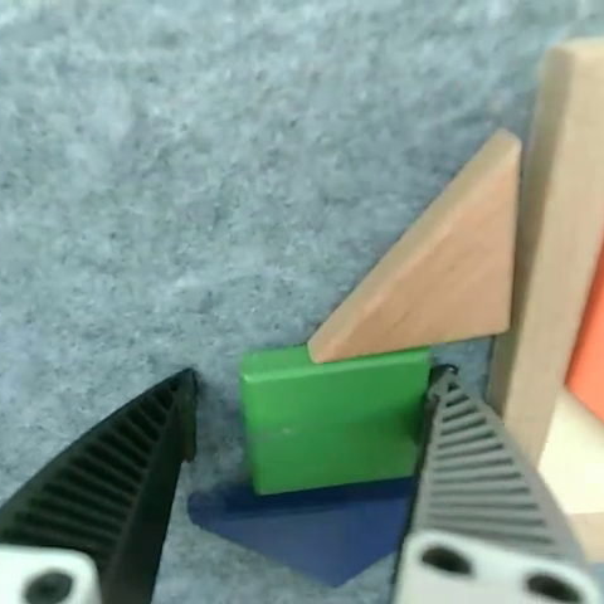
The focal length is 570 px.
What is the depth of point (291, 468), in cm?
11.3
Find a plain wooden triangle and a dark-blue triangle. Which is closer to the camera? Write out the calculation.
Plain wooden triangle: pixel (438, 285), depth: about 9.1 cm
Dark-blue triangle: pixel (331, 529), depth: about 12.5 cm
Comparison: 9.1 < 12.5
Answer: plain wooden triangle
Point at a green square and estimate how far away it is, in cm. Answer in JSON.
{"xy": [334, 417], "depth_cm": 10.6}
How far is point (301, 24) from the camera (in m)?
0.08
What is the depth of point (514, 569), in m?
0.07
